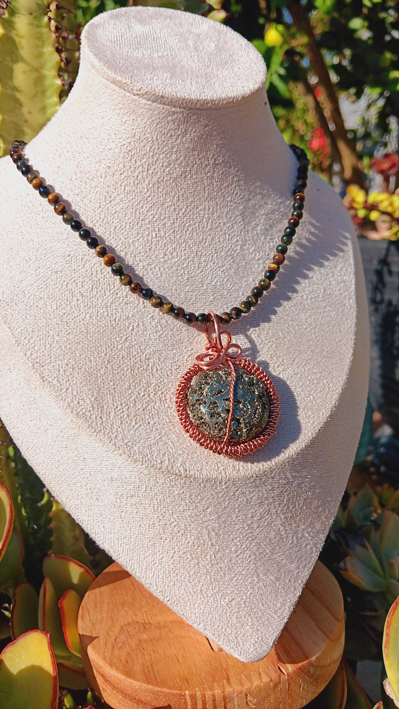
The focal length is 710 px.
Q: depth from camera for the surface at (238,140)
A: 14.3 inches
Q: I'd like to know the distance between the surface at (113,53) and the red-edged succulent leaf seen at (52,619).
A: 11.2 inches
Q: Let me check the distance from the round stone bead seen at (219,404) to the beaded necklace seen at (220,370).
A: 0.6 inches
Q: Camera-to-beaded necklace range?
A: 12.7 inches
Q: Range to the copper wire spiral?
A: 12.5 inches
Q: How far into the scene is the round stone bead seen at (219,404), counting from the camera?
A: 12.5 inches
